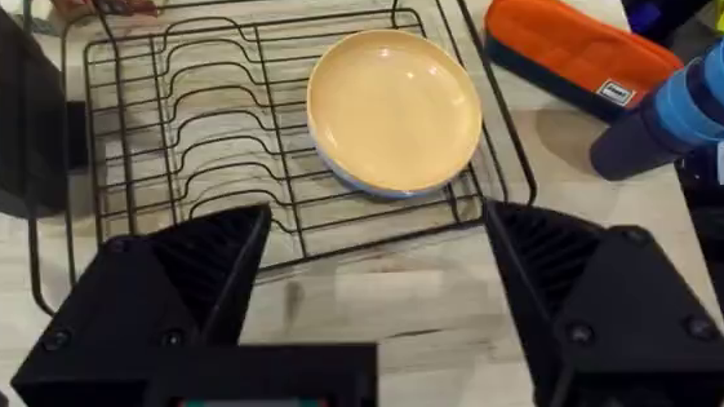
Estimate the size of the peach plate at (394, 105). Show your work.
Actual size ≈ 17.4 cm
Opposite edges: (307, 113), (480, 113)
Apparent size = 480 - 307 = 173 px
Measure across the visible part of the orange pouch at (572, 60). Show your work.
Actual size ≈ 9.7 cm
Opposite edges: (556, 94), (594, 19)
Apparent size = √((594 - 556)² + (94 - 19)²) = 84 px
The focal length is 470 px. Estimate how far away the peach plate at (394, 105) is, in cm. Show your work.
Depth = focal length · actual size / apparent size = 470 · 17.4 / 173 = 47.3 cm
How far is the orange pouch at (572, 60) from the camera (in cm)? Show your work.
Depth = focal length · actual size / apparent size = 470 · 9.7 / 84 = 54.3 cm
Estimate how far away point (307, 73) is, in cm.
53.0
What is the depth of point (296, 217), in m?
0.47
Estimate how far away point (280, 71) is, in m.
0.53
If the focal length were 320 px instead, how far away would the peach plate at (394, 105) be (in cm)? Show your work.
Depth = focal length · actual size / apparent size = 320 · 17.4 / 173 = 32.2 cm
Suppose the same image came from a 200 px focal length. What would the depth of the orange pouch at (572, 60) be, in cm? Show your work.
Depth = focal length · actual size / apparent size = 200 · 9.7 / 84 = 23.1 cm
